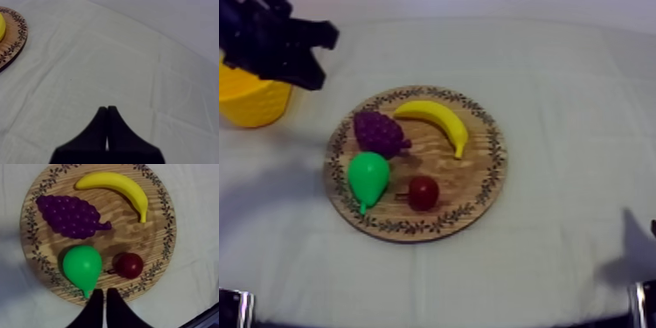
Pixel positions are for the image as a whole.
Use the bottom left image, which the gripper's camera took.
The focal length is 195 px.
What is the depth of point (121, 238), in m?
0.40
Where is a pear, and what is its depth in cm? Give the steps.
Pixel: (82, 266)
Opposite edges: (69, 250), (96, 280)
Apparent size = sqrt((96 - 69)^2 + (280 - 250)^2) = 40 px
True size ≈ 7.3 cm
Depth = focal length * true size / apparent size = 195 * 7.3 / 40 = 35.6 cm
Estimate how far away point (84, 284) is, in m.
0.34
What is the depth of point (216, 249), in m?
0.47
